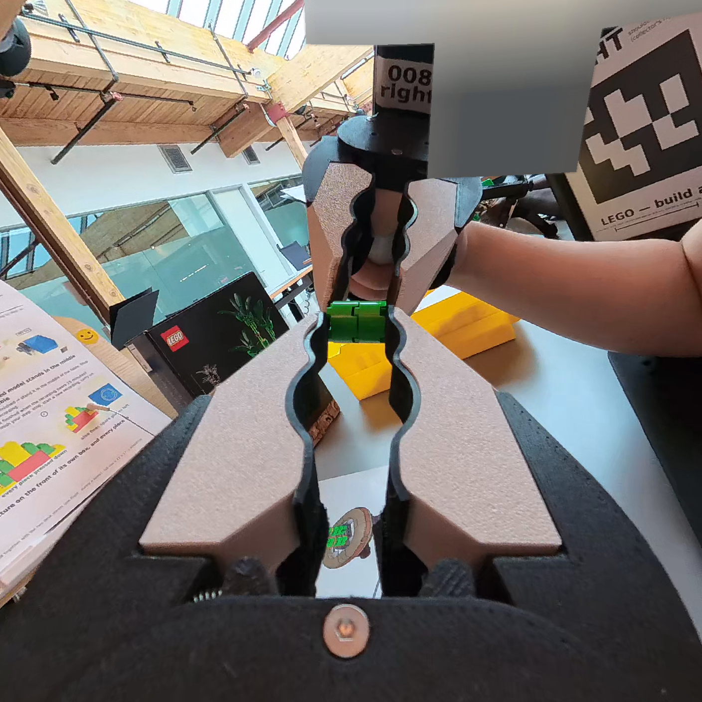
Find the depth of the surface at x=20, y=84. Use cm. 366.6
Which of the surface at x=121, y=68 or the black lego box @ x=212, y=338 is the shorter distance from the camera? black lego box @ x=212, y=338
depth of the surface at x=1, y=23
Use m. 2.409
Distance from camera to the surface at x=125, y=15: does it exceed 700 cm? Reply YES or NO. NO.
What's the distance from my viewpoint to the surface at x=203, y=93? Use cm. 495.3
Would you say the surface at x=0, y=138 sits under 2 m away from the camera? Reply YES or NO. NO.
